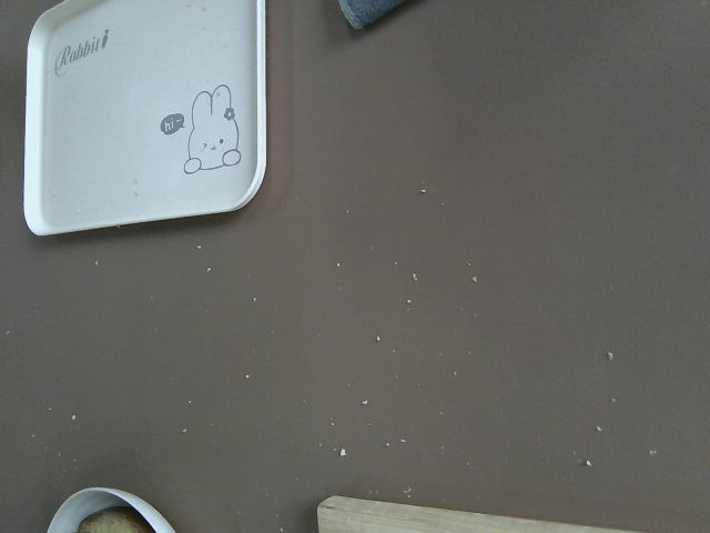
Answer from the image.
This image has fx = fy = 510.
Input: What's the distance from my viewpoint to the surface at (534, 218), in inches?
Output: 10.5 inches
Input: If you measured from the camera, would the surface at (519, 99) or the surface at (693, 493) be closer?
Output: the surface at (693, 493)
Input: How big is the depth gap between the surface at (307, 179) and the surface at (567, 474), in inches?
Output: 3.6 inches
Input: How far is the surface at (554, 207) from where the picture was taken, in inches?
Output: 10.4 inches
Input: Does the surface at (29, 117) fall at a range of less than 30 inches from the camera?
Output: yes
